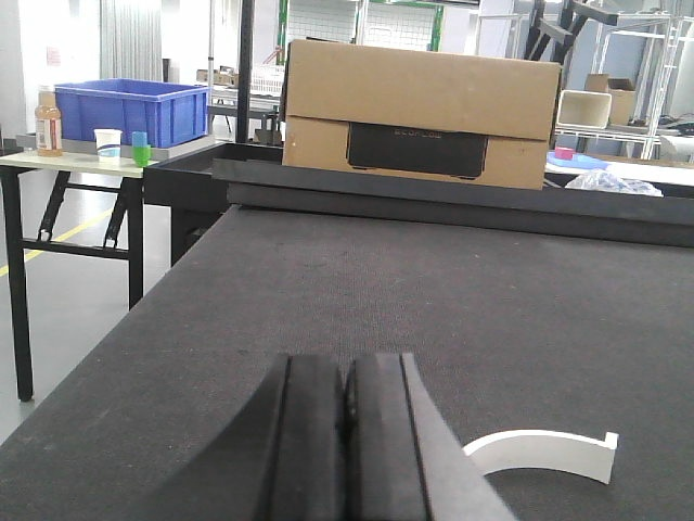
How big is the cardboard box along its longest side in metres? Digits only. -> 0.468
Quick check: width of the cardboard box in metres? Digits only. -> 0.212
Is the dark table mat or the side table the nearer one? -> dark table mat
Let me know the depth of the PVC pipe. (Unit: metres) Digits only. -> 0.355
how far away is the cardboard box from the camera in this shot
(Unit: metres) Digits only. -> 0.904
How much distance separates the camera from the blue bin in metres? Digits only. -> 1.416
